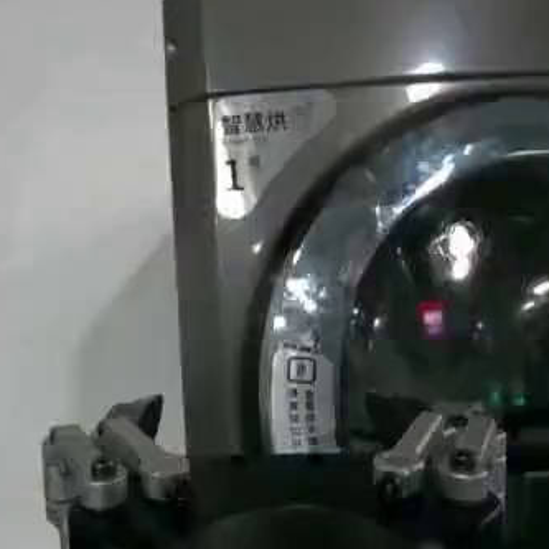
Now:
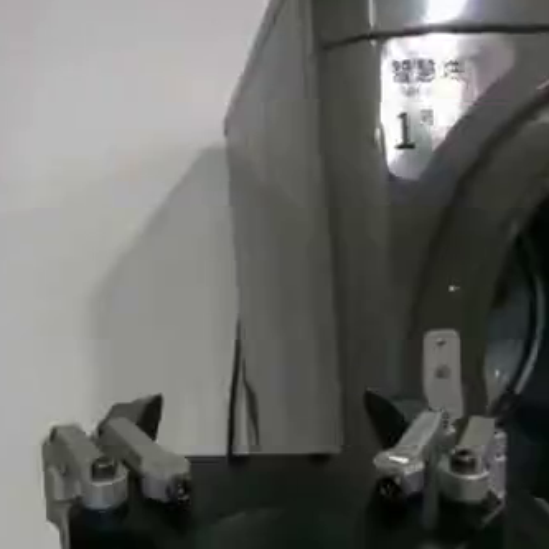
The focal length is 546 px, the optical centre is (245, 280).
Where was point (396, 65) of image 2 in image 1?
[226, 119]
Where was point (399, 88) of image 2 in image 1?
[229, 139]
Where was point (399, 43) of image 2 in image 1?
[230, 101]
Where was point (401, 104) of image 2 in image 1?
[231, 153]
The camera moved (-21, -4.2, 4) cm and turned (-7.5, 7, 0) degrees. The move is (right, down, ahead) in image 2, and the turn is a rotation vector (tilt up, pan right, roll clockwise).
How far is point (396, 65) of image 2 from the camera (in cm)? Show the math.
Match in image 1: (226, 119)
Lens distortion: small
With the camera's turn undone = (226, 119) rotated by (7.5, -7, 0) degrees = (156, 35)
Disparity in x = 156 - 396 = -240 px
Pixels from centre = 156 - 245 = -89 px
Depth = (focal length * move right - pixels from centre * move ahead) / disparity = (546 * (-21) - (-89) * 4) / (-240) = (-11466 - (-356)) / (-240) = -11110 / (-240) = 46.3 cm
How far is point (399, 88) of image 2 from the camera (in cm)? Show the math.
Match in image 1: (229, 139)
Lens distortion: small
With the camera's turn undone = (229, 139) rotated by (7.5, -7, 0) degrees = (159, 57)
Disparity in x = 159 - 399 = -240 px
Pixels from centre = 159 - 245 = -86 px
Depth = (focal length * move right - pixels from centre * move ahead) / disparity = (546 * (-21) - (-86) * 4) / (-240) = (-11466 - (-344)) / (-240) = -11122 / (-240) = 46.3 cm
